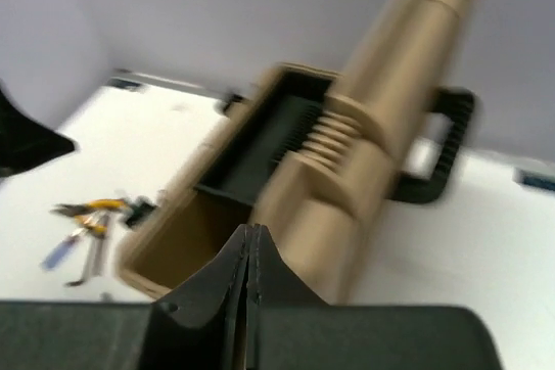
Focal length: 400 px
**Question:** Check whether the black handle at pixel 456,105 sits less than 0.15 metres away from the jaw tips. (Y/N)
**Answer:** N

